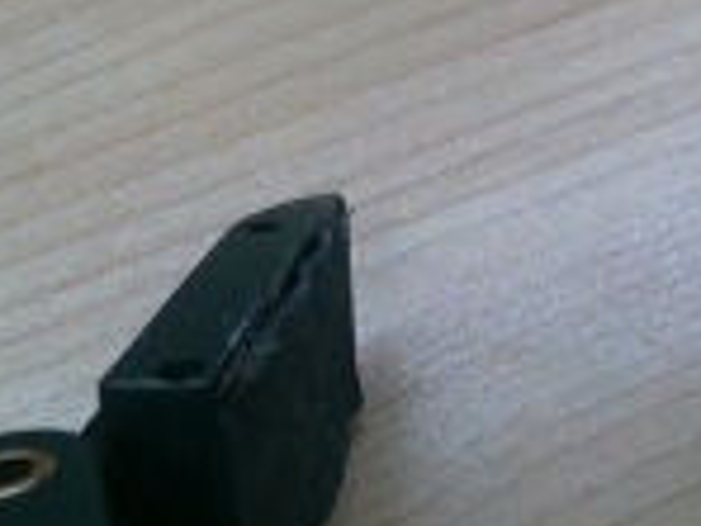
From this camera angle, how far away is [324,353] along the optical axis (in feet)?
0.29

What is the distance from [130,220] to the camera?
0.410 feet

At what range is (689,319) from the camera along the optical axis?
0.353ft

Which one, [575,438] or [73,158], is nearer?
[575,438]

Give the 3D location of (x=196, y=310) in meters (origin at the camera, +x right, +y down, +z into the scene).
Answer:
(-0.011, 0.003, 0.078)

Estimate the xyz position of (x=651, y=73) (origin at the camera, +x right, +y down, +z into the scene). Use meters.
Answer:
(0.037, -0.024, 0.123)

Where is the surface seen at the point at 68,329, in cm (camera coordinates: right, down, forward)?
(-3.0, 0.7, 11.9)

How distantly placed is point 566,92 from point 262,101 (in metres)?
0.04

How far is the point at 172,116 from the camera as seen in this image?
0.13m

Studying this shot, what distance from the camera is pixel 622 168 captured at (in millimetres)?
118

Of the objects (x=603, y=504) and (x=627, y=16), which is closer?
(x=603, y=504)

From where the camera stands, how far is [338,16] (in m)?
0.14

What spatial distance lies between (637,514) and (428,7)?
0.07 m

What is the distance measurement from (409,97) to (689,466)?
56mm

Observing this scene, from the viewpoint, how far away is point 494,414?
0.350 feet

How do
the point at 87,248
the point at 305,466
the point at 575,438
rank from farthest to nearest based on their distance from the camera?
the point at 87,248, the point at 575,438, the point at 305,466

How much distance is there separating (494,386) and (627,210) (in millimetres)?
26

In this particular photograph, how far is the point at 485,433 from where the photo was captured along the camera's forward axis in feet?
0.35

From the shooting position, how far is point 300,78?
0.13 meters

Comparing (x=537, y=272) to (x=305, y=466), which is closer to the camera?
(x=305, y=466)

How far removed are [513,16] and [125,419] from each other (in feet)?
0.27

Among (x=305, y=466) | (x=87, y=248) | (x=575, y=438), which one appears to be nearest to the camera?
(x=305, y=466)
